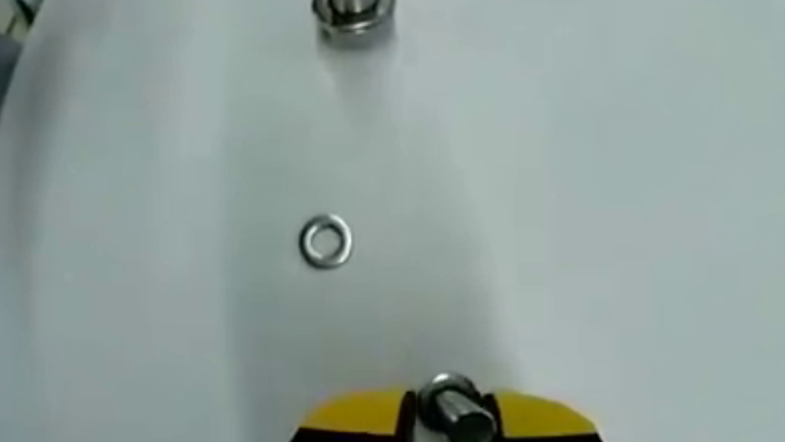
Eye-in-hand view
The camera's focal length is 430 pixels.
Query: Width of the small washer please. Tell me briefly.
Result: roughly 0.7 in
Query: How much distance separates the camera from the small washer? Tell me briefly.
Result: Maybe 5.9 in.
